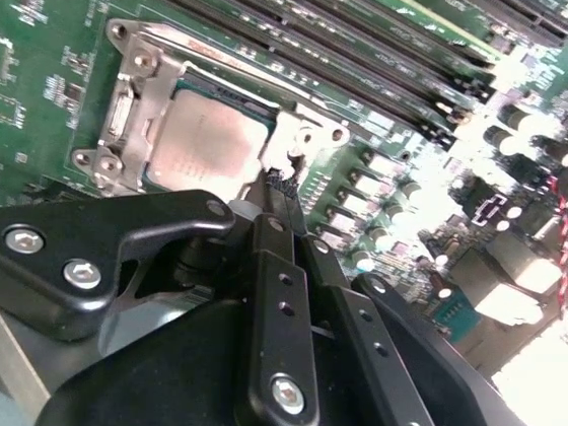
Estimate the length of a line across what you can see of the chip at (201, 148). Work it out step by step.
Physical size: about 4.3 cm
Endpoints: (160, 132), (259, 170)
Apparent size = sqrt((259 - 160)^2 + (170 - 132)^2) = 106 px
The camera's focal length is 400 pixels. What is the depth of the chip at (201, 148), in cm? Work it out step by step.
Depth = focal length * physical size / apparent size = 400 * 4.3 / 106 = 16.2 cm
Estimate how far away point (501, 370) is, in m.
0.186
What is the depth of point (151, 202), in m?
0.102
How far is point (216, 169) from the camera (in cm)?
16.8
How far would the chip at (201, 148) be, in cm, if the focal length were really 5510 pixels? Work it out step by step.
Depth = focal length * physical size / apparent size = 5510 * 4.3 / 106 = 223.5 cm
